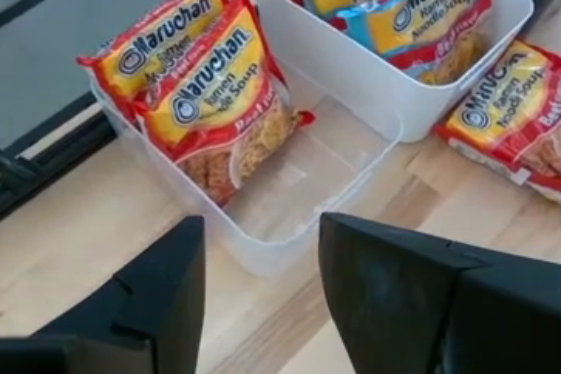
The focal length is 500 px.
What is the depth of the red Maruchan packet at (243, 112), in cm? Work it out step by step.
Real span: about 10.2 cm
Endpoints: (185, 54), (279, 148)
Apparent span = sqrt((279 - 185)^2 + (148 - 54)^2) = 133 px
Depth = focal length * real span / apparent span = 500 * 10.2 / 133 = 38.3 cm
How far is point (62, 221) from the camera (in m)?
0.390
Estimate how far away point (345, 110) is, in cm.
43.8
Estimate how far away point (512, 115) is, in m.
0.393
